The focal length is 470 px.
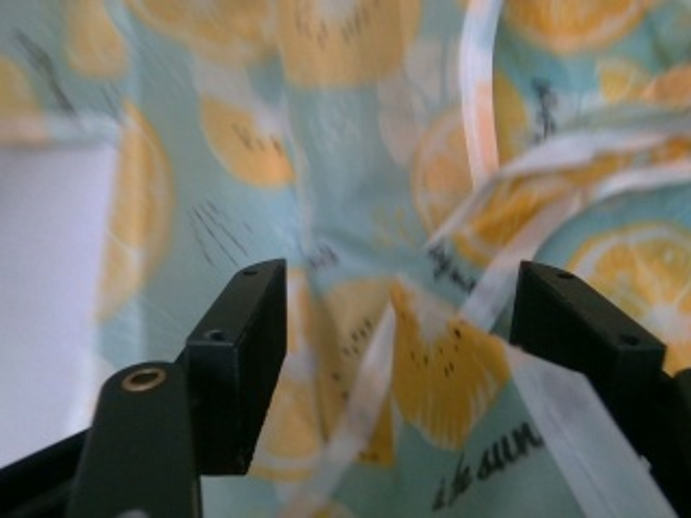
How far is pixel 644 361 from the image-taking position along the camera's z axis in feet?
0.222

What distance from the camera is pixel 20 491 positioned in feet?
0.195

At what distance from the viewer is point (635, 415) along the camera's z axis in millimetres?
68

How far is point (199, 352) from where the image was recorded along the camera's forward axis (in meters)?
0.069
